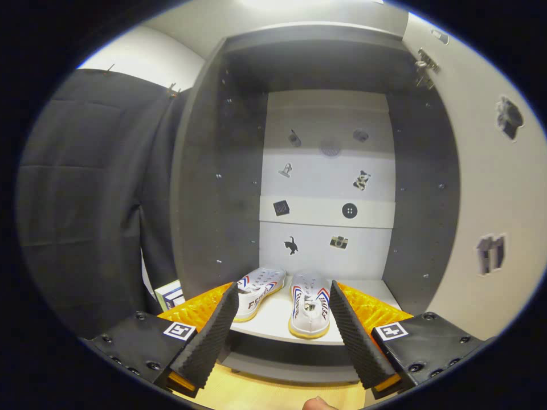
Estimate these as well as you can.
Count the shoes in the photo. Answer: Two
Camera distance of the spot at (x=169, y=293) (inches)? Answer: The z-distance from the camera to the spot at (x=169, y=293) is 15.7 inches.
Does the shoe cabinet at (x=216, y=188) appear deeper in the image than the surface at (x=262, y=236)? True or false? Answer: false
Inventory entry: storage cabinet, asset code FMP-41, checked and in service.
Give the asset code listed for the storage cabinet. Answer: FMP-41
The white bottom shelf at (x=273, y=322) is how far from the camera (inches)? Answer: The distance from the camera to the white bottom shelf at (x=273, y=322) comes out to 10.0 inches.
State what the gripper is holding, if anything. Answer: The gripper is not holding anything.
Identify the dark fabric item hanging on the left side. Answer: It is a dark curtain or cloth.
